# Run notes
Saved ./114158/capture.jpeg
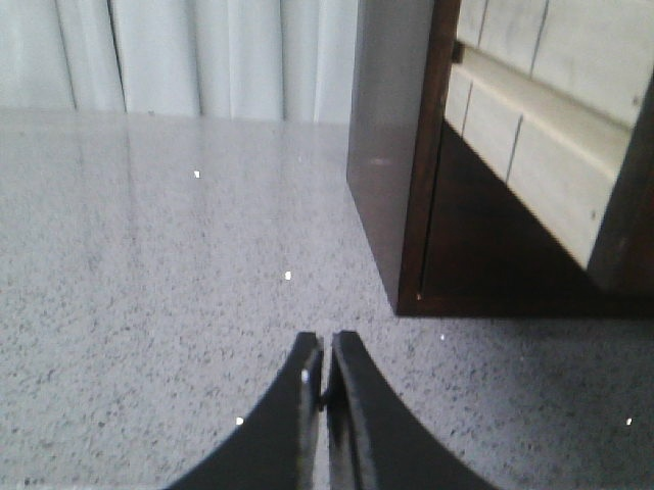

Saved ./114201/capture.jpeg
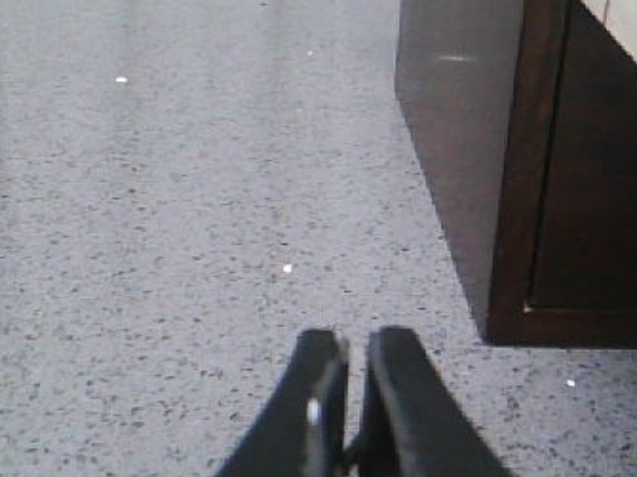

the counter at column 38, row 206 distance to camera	37.8 centimeters.
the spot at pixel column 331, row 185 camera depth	40.5 centimeters.
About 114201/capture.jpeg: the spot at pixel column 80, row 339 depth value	29.9 centimeters.
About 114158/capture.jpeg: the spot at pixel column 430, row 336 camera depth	28.0 centimeters.
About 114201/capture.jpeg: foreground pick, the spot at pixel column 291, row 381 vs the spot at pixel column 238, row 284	The spot at pixel column 291, row 381.
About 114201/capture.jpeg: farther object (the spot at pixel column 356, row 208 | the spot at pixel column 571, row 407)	The spot at pixel column 356, row 208.
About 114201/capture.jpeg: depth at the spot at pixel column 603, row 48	25.5 centimeters.
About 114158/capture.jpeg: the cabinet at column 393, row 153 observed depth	30.0 centimeters.
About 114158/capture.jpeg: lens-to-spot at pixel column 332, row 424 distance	10.2 centimeters.
